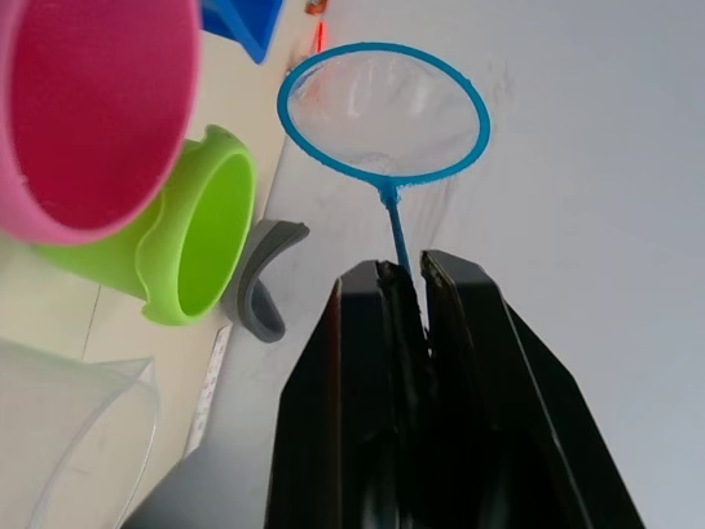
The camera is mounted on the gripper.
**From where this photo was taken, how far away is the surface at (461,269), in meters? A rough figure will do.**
0.08

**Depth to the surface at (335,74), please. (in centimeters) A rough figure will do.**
19

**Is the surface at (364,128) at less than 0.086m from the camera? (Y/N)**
N

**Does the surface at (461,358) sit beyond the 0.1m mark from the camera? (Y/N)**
N

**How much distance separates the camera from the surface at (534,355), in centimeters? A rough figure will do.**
7

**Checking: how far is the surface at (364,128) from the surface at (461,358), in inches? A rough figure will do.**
5

